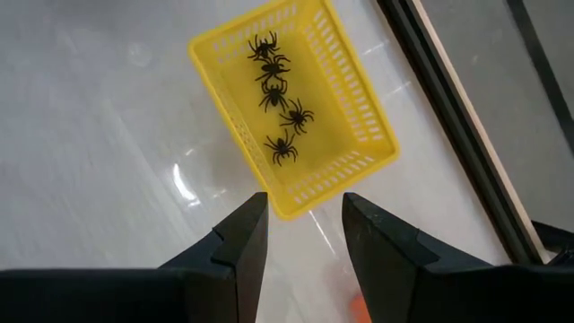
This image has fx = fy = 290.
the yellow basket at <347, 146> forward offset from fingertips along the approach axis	173 millimetres
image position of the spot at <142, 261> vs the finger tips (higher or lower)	Lower
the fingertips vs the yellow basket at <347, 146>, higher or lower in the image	Lower
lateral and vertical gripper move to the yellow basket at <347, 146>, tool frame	Right: 49 millimetres, down: 31 millimetres
